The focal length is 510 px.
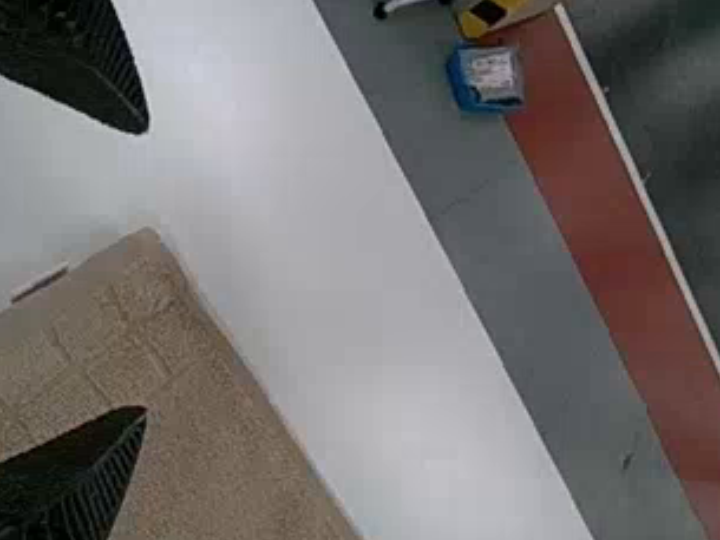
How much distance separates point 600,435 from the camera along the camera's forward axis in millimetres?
1963

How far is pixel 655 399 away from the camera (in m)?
2.283

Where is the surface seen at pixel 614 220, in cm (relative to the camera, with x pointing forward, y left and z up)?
(241.5, -120.2, 23.4)

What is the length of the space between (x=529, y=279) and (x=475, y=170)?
0.448 meters

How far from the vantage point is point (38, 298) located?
228 millimetres

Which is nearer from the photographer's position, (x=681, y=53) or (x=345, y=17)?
(x=345, y=17)

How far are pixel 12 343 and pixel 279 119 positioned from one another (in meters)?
0.197

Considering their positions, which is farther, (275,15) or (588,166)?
(588,166)

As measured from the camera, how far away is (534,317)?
6.114 feet

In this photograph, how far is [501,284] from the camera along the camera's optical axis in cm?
178.2

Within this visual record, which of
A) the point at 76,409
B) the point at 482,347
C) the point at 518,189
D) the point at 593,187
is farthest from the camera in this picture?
the point at 593,187

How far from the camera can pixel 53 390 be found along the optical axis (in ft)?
0.734

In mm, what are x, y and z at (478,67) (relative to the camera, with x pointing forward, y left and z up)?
(1776, -410, 707)

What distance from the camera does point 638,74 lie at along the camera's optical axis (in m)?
3.025

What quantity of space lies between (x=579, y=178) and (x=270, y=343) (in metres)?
2.292

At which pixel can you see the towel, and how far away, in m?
[208,402], 0.264 m

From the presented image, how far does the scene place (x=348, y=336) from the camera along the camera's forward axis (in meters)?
0.327

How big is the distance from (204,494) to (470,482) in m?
0.198
